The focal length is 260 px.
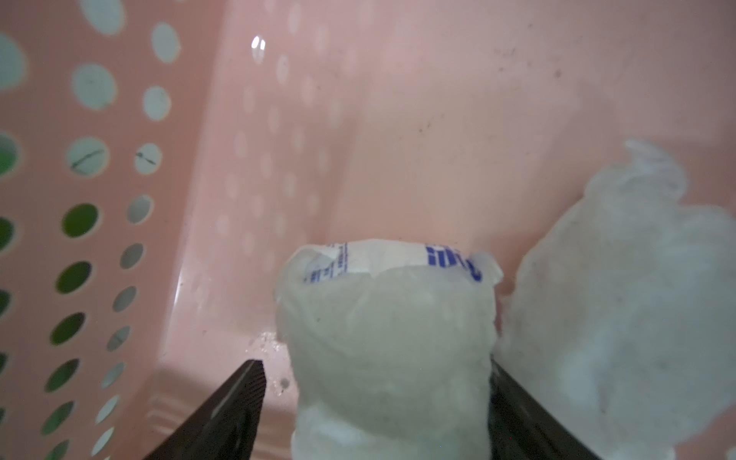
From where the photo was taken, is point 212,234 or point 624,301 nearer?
point 624,301

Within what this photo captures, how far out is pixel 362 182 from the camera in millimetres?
97

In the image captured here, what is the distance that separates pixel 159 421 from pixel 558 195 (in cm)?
19.8

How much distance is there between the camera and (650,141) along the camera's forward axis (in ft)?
0.305

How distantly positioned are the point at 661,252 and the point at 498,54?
7.2 cm

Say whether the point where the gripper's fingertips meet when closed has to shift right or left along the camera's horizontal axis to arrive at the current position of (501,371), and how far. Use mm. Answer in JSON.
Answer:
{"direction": "right", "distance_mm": 44}

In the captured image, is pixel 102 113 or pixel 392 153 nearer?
pixel 102 113

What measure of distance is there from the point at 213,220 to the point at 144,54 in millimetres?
53

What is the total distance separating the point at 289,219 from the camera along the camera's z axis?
0.100 metres

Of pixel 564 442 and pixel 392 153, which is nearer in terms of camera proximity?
pixel 564 442

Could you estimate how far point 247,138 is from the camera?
0.310 feet

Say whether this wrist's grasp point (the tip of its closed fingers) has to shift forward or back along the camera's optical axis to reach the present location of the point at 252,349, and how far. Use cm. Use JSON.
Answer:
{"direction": "forward", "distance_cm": 1.9}

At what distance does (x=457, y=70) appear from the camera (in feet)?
0.292

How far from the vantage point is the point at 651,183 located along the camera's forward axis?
0.238ft

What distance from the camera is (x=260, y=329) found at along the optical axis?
11.1 centimetres

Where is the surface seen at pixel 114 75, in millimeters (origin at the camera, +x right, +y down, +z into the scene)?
(-59, -33, 61)

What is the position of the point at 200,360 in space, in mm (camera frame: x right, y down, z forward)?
(-74, 57, 116)

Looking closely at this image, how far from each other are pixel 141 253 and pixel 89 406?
51 millimetres

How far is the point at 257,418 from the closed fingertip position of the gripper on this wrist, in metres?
0.043

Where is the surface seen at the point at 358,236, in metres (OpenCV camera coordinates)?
(-0.002, 0.004, 0.101)

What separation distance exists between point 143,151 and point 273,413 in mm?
114

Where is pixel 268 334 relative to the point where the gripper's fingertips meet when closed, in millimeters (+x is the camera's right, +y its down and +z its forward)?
(-42, -6, 17)

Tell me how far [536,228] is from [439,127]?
5.3 cm

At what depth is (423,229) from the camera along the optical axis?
101 millimetres

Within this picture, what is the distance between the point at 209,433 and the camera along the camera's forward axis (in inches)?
2.55
